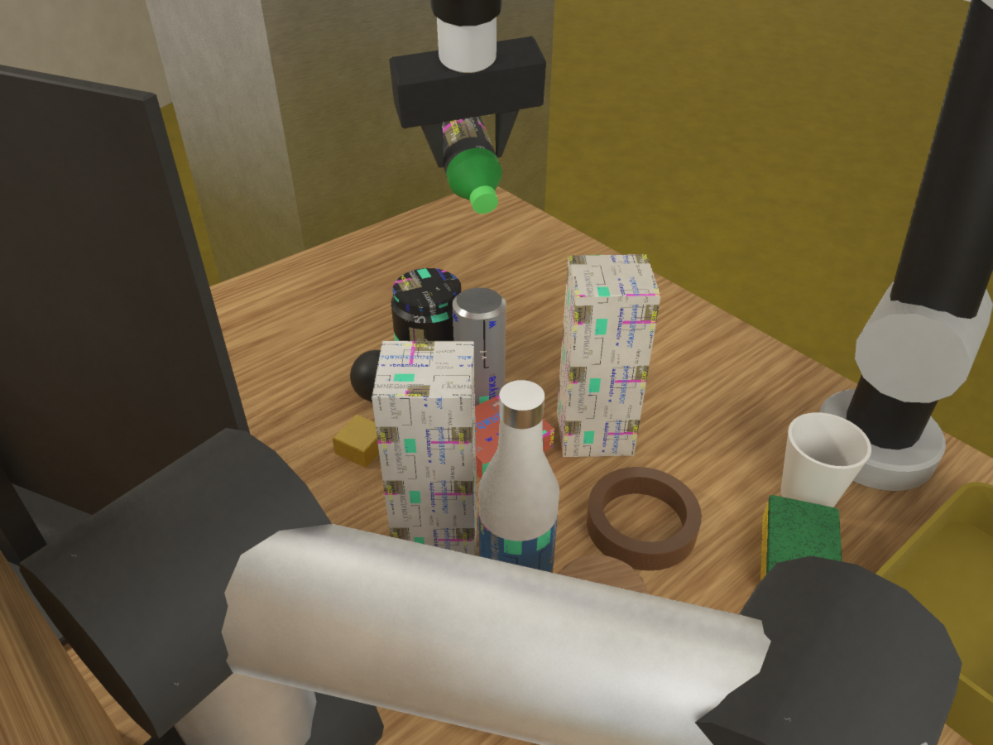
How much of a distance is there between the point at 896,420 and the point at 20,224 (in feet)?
2.346

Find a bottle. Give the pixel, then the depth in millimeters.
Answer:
(519,485), 548 millimeters

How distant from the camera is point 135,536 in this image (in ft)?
1.054

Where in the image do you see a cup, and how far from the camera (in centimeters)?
(827, 448), 74.9 centimeters

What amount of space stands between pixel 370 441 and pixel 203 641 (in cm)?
46.0

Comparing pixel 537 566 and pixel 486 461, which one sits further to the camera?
pixel 486 461

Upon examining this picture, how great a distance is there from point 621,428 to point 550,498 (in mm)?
226

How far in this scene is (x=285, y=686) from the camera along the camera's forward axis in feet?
1.297

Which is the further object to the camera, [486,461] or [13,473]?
[486,461]

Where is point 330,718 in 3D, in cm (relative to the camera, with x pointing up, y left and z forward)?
(-19.5, 9.4, 44.2)

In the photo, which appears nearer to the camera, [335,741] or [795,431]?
[335,741]

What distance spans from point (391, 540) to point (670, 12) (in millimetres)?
4301

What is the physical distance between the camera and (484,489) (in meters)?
0.569

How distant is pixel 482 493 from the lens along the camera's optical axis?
1.872 feet

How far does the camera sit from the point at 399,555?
1.125 feet

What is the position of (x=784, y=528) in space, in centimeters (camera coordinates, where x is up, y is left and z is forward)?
(-13.7, -25.3, 68.9)

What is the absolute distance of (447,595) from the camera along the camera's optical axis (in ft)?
1.082

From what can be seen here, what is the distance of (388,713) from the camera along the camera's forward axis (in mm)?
592

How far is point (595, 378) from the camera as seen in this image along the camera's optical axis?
0.729 m
